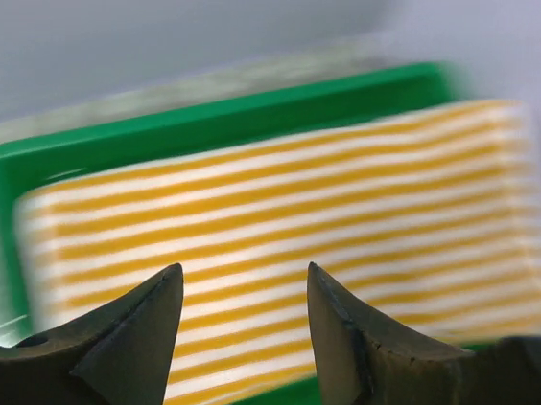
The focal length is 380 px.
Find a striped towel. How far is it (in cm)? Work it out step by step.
Location: (416, 206)
Opposite edges: (266, 142), (309, 374)
Size in pixels = √((309 - 266)² + (374 - 142)²) = 236 px
Actual size ≈ 18.5 cm
Distance = focal length × actual size / size in pixels = 380 × 18.5 / 236 = 29.8 cm
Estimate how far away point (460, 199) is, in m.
0.30
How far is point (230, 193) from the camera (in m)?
0.30
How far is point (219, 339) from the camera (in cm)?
27.7
